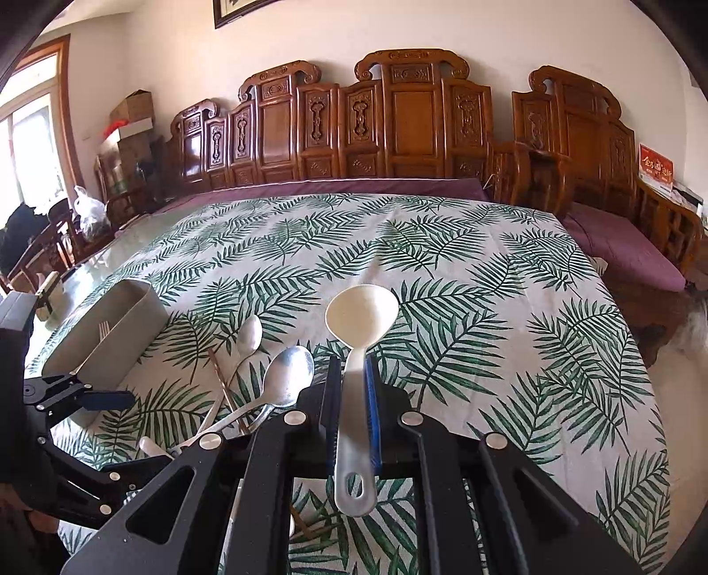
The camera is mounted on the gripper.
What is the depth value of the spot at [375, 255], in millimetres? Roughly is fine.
369

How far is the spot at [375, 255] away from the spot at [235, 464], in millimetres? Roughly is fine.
330

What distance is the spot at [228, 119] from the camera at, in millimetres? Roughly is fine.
1251

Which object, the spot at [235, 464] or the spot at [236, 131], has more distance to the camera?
spot at [236, 131]

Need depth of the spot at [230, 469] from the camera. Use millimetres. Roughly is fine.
63

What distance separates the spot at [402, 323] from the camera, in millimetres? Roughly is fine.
265

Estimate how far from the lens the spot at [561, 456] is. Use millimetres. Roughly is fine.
132

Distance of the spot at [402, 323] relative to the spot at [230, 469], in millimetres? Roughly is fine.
220

